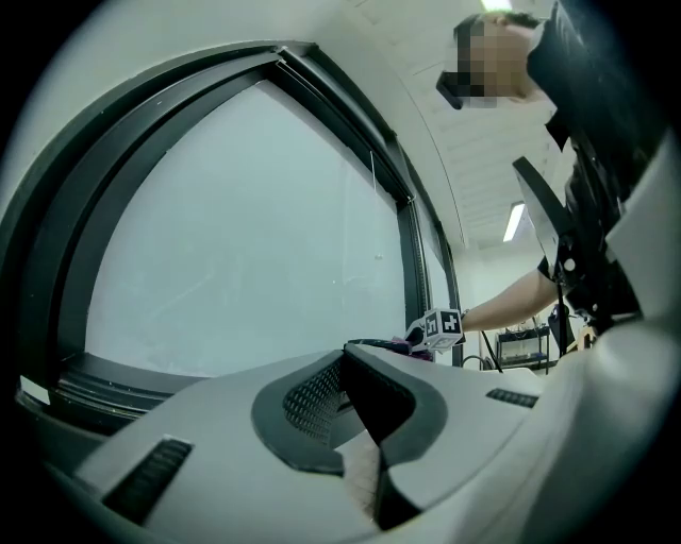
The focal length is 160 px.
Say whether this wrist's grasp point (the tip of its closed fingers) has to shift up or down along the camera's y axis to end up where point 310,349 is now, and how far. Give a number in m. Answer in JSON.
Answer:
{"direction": "down", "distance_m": 0.084}

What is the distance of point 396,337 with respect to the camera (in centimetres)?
50.6

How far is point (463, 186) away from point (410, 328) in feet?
7.210

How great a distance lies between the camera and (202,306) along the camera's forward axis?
0.159 m

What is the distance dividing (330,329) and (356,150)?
25.59 inches

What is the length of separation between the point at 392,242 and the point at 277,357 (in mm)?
570

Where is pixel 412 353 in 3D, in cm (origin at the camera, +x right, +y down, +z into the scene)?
(20.5, 23.6, 41.3)

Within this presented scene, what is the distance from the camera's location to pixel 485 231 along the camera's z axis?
7.144ft

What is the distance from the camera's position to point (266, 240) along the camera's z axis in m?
0.244

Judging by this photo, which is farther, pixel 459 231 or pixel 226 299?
pixel 459 231

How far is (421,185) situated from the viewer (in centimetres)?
170.2

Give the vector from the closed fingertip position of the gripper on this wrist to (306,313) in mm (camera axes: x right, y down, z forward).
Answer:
(-69, 22, 167)

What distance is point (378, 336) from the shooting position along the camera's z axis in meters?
0.431

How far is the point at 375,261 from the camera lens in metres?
0.494

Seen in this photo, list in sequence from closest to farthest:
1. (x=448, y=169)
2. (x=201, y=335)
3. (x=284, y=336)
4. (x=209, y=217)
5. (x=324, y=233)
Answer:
(x=201, y=335)
(x=209, y=217)
(x=284, y=336)
(x=324, y=233)
(x=448, y=169)

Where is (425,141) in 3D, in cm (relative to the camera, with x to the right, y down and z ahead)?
(84.8, -132.2, 125.1)

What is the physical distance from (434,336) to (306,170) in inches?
18.89

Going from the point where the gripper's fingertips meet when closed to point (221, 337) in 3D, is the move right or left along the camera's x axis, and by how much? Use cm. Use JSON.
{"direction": "left", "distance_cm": 16.0}

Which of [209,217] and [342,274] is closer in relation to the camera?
[209,217]

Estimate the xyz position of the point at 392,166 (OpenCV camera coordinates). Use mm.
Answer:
(229, -480, 632)

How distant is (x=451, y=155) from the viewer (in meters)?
1.320

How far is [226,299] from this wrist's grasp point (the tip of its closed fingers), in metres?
0.177

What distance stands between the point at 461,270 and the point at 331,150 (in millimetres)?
2781

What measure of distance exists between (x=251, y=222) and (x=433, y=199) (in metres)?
2.350

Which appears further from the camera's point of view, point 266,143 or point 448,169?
point 448,169

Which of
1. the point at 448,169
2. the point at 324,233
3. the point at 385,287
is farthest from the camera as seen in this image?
the point at 448,169

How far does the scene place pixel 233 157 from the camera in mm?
209
